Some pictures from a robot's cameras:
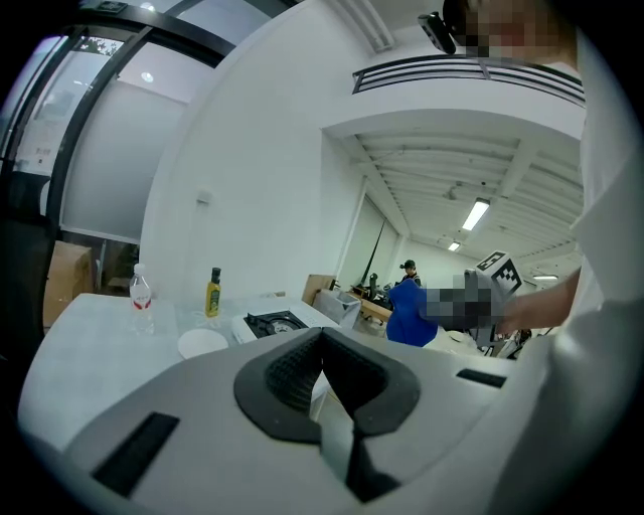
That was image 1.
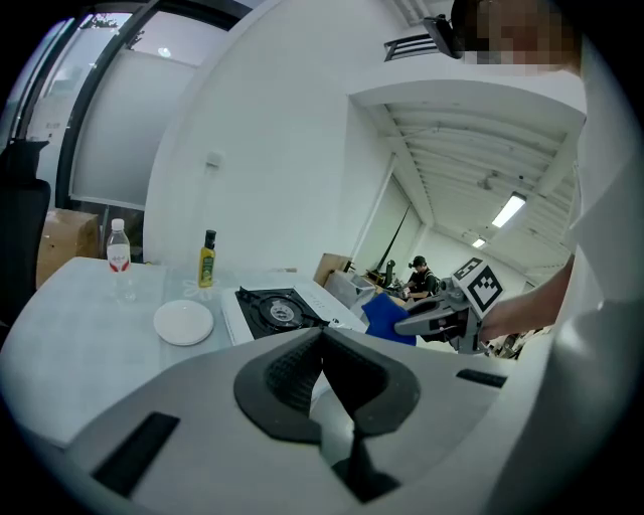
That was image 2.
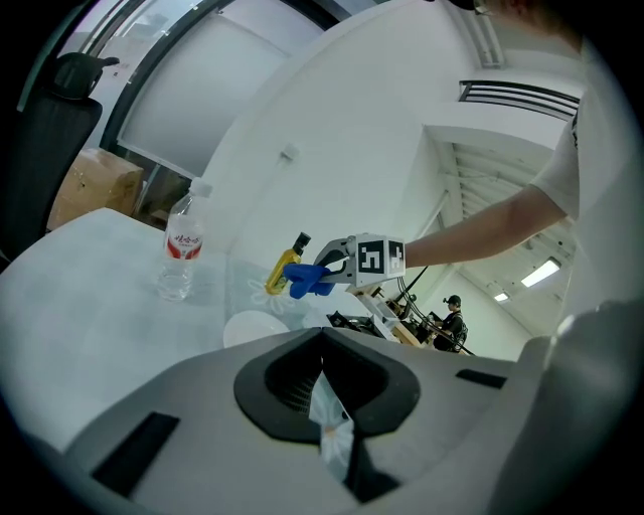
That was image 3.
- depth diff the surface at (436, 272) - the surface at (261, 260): 2.59m.
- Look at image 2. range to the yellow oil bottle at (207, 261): 0.44m.
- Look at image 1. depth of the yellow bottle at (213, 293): 0.51m.
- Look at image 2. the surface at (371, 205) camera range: 2.07m.
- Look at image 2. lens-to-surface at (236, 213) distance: 1.03m.
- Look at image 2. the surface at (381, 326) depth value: 0.24m.
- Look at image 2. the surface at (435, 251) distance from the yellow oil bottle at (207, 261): 5.70m.
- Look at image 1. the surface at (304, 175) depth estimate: 1.45m.
